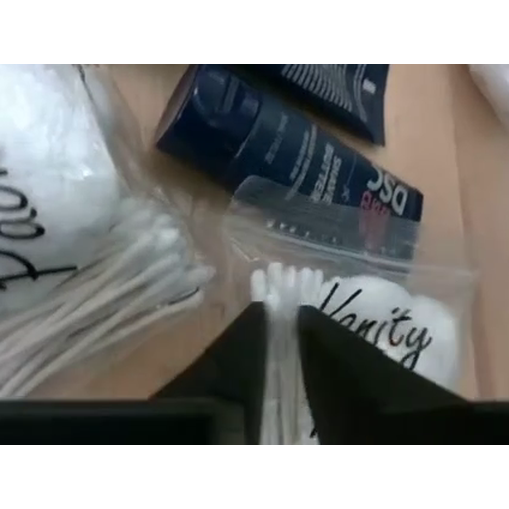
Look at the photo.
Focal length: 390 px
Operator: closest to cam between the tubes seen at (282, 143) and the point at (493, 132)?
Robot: From the camera's viewpoint, the closer of the tubes seen at (282, 143) and the point at (493, 132) is the tubes seen at (282, 143).
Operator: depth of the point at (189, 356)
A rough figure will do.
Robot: The point at (189, 356) has a depth from the camera of 118 millimeters.
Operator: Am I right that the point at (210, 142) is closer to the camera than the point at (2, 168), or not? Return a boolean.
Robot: False
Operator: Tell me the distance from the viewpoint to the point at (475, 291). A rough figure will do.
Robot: Seen from the camera, the point at (475, 291) lies at a depth of 167 millimeters.
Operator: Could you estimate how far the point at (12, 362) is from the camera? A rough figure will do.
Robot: Along the camera's viewing axis, the point at (12, 362) is 86 millimeters out.
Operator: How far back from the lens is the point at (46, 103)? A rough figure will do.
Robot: Measured from the camera, the point at (46, 103) is 84 millimeters away.
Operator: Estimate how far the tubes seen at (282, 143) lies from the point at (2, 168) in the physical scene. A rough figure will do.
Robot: The straight-line distance between the point at (2, 168) and the tubes seen at (282, 143) is 70 millimeters.
